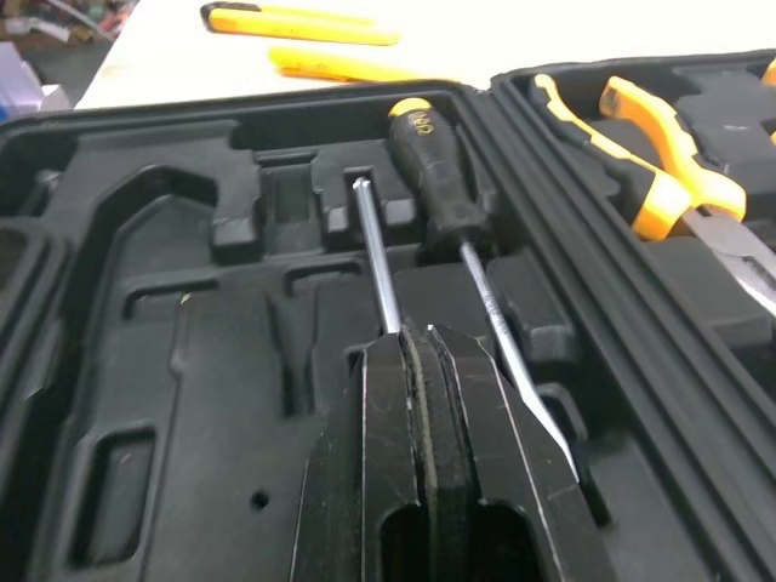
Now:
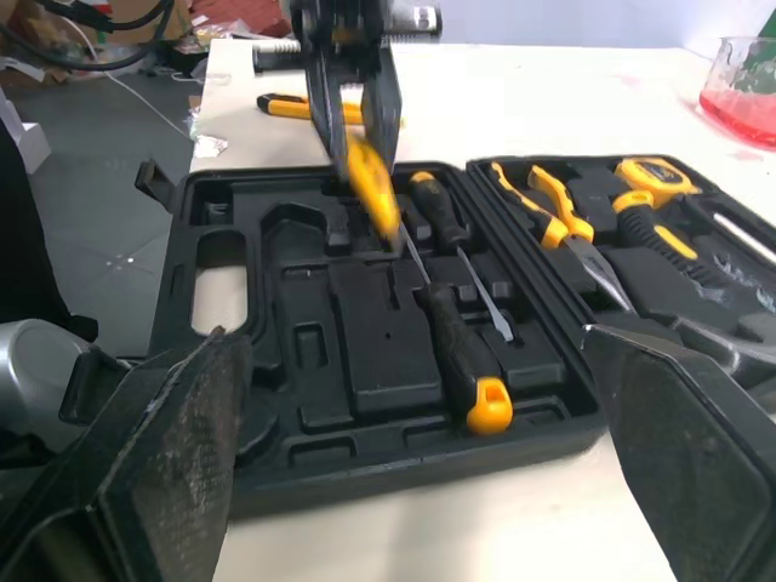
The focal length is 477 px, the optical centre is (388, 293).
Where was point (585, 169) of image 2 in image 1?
[706, 76]
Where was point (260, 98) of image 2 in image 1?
[203, 9]
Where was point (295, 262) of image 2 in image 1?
[156, 279]
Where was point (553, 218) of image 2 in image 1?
[658, 174]
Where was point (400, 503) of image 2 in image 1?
out of view
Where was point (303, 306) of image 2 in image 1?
[135, 382]
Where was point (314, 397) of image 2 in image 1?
out of view
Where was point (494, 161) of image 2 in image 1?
[539, 73]
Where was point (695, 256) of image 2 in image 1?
out of view
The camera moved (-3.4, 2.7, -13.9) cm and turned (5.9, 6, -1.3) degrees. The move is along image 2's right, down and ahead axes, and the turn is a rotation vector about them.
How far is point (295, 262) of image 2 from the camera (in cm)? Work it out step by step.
Match in image 1: (156, 279)
Lens distortion: small
Corrected for the turn = (156, 279) rotated by (-5.9, -6, 1.3) degrees = (90, 323)
Shift in x = 90 - 295 = -205 px
Pixels from centre = 90 - 388 = -298 px
Depth = (focal length * move right - pixels from centre * move ahead) / shift = (477 * (-3.4) - (-298) * (-13.9)) / (-205) = (-1621.8 - 4142.2) / (-205) = -5764 / (-205) = 28.1 cm
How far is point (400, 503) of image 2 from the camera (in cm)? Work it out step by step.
Match in image 1: out of view, so can't triangulate
Depth by eye: about 18.1 cm
